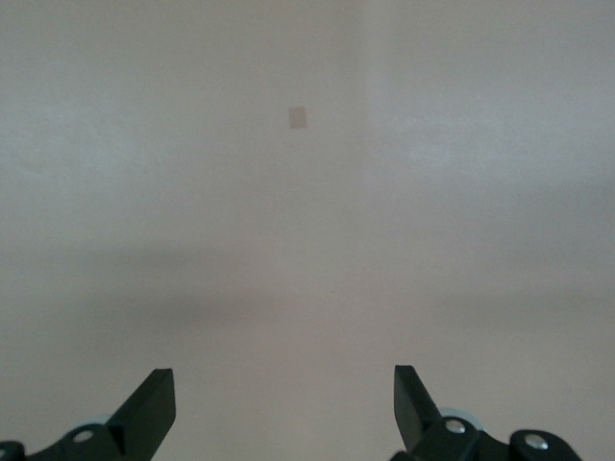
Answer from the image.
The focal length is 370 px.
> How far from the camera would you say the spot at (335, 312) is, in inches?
22.5 inches.
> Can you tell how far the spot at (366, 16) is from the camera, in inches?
20.4 inches.
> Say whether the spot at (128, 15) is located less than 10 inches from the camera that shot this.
No.
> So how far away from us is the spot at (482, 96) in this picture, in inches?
21.0 inches.
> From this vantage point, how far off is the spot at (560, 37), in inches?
20.7 inches.
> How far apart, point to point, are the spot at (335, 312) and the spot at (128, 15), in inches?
20.4 inches.
